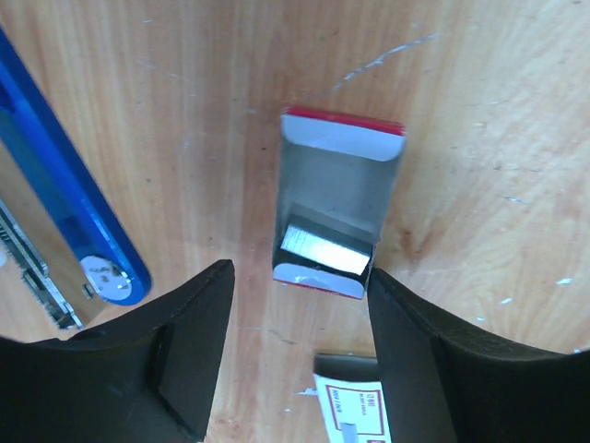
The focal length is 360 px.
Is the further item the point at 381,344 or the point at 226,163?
the point at 226,163

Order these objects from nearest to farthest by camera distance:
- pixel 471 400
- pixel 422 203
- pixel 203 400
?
pixel 471 400, pixel 203 400, pixel 422 203

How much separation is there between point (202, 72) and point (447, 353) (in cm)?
11.1

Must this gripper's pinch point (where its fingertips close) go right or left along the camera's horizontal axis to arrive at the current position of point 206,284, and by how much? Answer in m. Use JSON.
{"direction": "left", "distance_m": 0.028}

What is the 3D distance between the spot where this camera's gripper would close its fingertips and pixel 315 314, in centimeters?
3.4

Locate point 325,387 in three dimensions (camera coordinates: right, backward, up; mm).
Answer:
(13, -178, -81)

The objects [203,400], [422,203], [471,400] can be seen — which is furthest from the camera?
[422,203]

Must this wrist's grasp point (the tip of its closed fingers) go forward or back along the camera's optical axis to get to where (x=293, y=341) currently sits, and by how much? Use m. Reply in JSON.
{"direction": "forward", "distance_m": 0.037}

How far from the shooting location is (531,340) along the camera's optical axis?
0.496ft

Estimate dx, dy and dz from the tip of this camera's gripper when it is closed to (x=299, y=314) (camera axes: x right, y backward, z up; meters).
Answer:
(0.000, -0.025, -0.025)

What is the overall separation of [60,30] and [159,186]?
0.208 feet

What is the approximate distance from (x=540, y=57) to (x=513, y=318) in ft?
0.330

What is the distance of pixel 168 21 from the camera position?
115 mm

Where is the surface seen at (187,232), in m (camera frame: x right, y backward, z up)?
(-0.051, -0.162, -0.003)

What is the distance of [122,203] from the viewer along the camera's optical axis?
161mm

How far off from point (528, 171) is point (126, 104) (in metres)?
0.143

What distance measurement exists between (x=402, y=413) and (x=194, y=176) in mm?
110

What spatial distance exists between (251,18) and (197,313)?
89 millimetres

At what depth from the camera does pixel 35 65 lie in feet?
0.438

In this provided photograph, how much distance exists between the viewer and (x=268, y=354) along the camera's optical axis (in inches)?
7.77

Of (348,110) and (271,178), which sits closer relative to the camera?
(348,110)

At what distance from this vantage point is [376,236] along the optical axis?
0.445 feet

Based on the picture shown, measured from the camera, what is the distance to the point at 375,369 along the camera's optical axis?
6.88 inches

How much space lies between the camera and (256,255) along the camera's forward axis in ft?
0.525

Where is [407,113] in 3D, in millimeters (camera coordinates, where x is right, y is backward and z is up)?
(34, -113, 35)

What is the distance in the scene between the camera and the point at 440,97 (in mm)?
109
